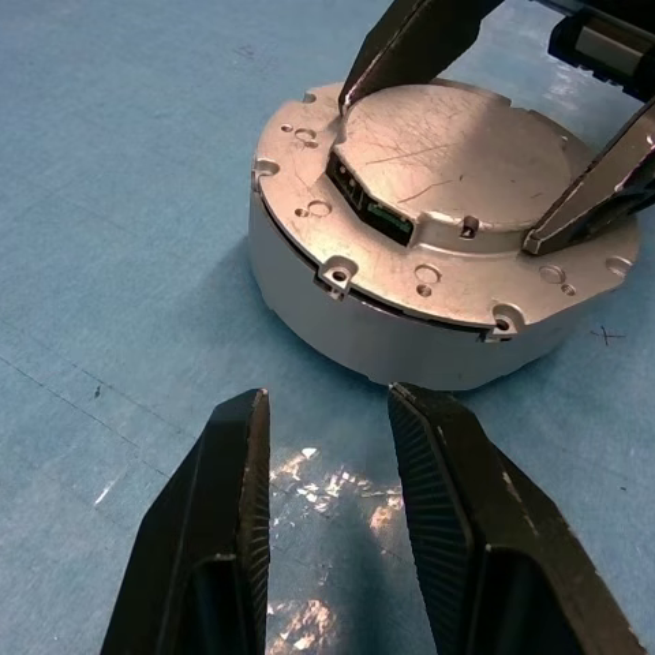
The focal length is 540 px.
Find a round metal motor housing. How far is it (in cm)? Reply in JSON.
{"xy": [395, 208], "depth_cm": 11.0}
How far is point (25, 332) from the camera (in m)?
0.135
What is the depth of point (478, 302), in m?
0.106
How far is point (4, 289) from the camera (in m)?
0.142
